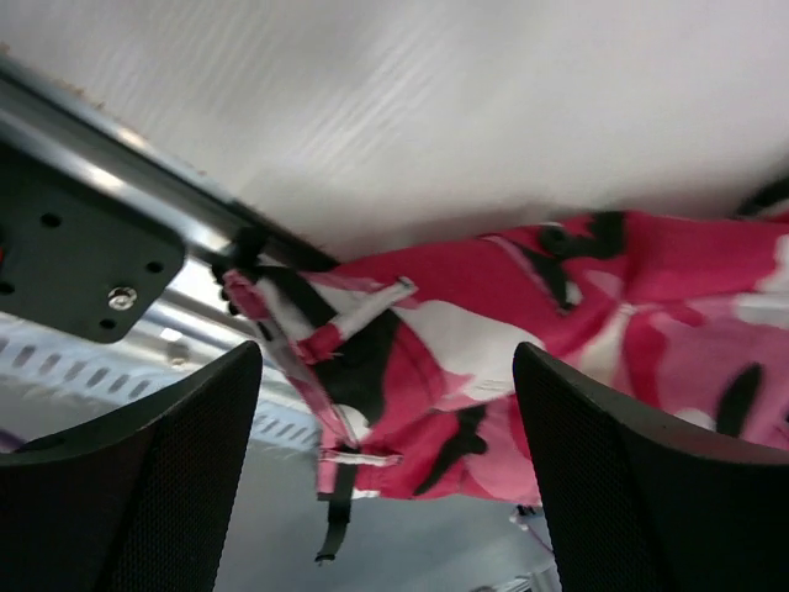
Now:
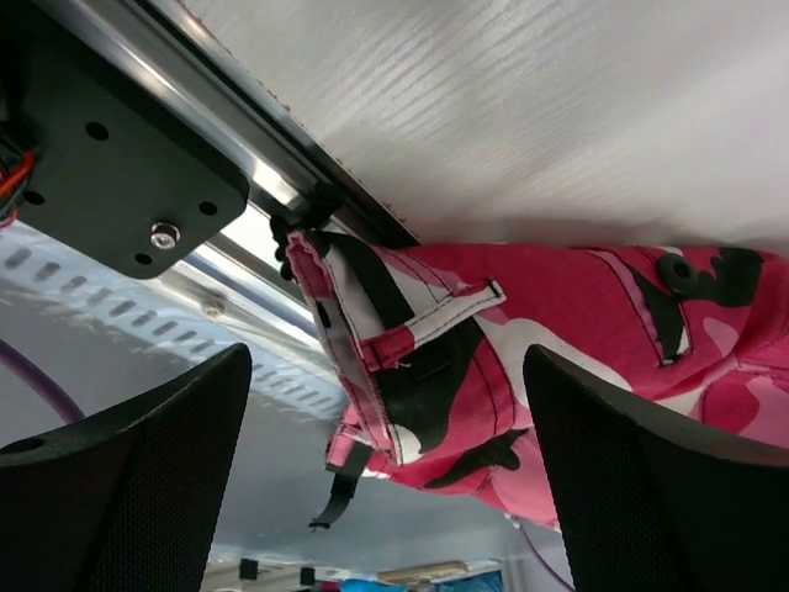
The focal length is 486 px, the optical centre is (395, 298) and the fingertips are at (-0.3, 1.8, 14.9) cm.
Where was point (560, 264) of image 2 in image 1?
[456, 253]
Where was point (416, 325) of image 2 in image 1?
[339, 320]
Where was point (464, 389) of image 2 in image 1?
[391, 364]
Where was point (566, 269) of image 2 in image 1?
[461, 255]
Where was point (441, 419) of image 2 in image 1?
[378, 393]
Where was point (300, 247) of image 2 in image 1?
[236, 282]
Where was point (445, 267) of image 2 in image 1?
[362, 275]
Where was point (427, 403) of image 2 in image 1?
[363, 383]
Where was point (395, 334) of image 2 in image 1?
[323, 332]
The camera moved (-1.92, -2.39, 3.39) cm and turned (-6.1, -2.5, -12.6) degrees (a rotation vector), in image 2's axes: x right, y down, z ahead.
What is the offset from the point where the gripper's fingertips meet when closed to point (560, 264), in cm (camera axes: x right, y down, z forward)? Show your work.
Same point in image 1: (456, 253)
Lens distortion: small
Corrected for the turn = (456, 253) rotated by (6.1, 2.5, 12.6) degrees = (493, 217)
Shift in x = 493 - 560 = -67 px
Pixels from centre = 493 - 395 = 98 px
Depth = (focal length · move right - pixels from centre · move ahead) / shift = (486 · (-1.92) - 98 · 3.39) / (-67) = (-933.12 - 332.22) / (-67) = -1265.34 / (-67) = 18.9 cm
Right of the camera = (x - centre x) · depth / focal length = (560 - 395) · 18.9 / 486 = 6.4 cm
Down from the camera = (y - centre y) · depth / focal length = (264 - 298) · 18.9 / 486 = -1.3 cm
Offset = (right, down, depth) - fingertips = (6.4, -1.3, 18.9) - (-0.3, 1.8, 14.9) = (6.7, -3.1, 4.0) cm
If I closed now, would that point be between the fingertips? no
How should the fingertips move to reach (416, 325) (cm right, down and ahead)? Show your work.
Same point in image 1: (339, 320)
Lens distortion: small
Corrected for the turn = (339, 320) rotated by (6.1, 2.5, 12.6) degrees = (362, 258)
Shift in y = 258 - 325 = -67 px
Pixels from centre = 258 - 298 = -40 px
Depth = (focal length · move down - pixels from centre · move ahead) / shift = (486 · (-2.39) - (-40) · 3.39) / (-67) = (-1161.54 - (-135.6)) / (-67) = -1025.94 / (-67) = 15.3 cm
Right of the camera = (x - centre x) · depth / focal length = (416 - 395) · 15.3 / 486 = 0.7 cm
Down from the camera = (y - centre y) · depth / focal length = (325 - 298) · 15.3 / 486 = 0.9 cm
Offset = (right, down, depth) - fingertips = (0.7, 0.9, 15.3) - (-0.3, 1.8, 14.9) = (1.0, -0.9, 0.4) cm
If I closed now, would that point be between the fingertips? maybe
